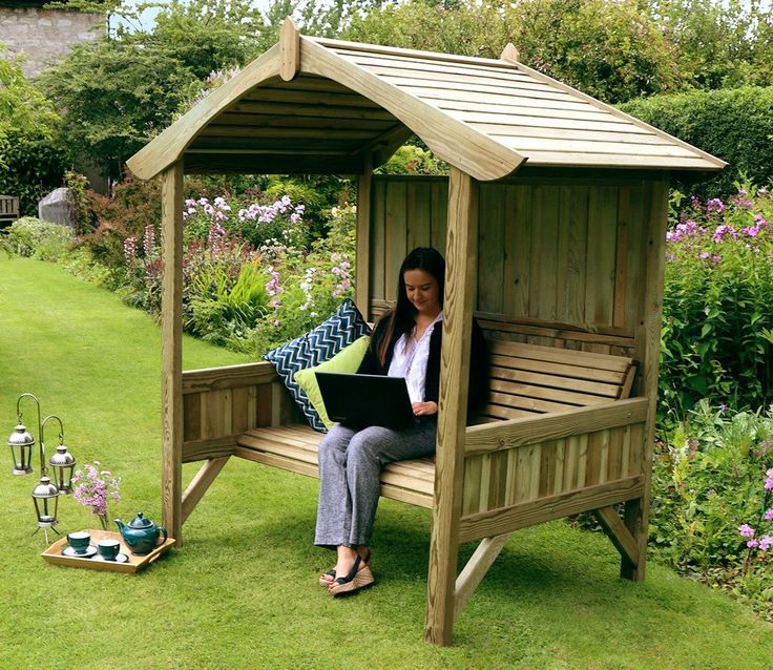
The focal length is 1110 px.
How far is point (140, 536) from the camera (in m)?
4.74
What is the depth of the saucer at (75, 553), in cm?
471.9
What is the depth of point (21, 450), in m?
4.78
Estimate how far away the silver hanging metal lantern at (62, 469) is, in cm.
477.3
